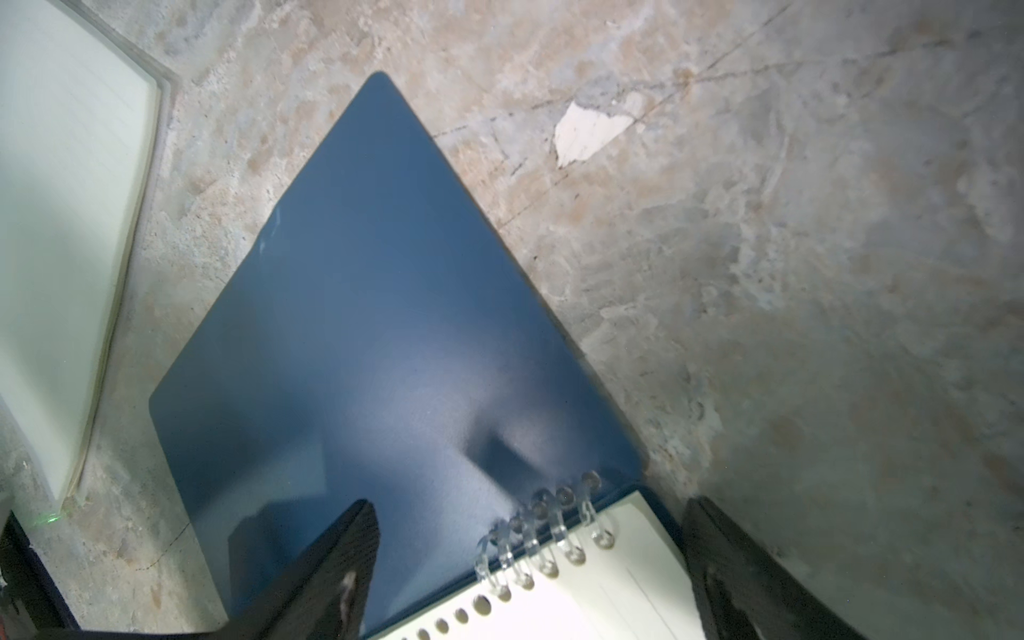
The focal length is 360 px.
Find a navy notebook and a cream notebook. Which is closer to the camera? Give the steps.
Navy notebook: at (375, 372), depth ≈ 13.1 cm
Cream notebook: at (624, 594), depth ≈ 10.2 cm
Comparison: 10.2 < 13.1
Closer to the camera: cream notebook
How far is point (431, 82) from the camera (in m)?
0.118
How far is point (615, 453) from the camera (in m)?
0.102
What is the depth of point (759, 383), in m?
0.088
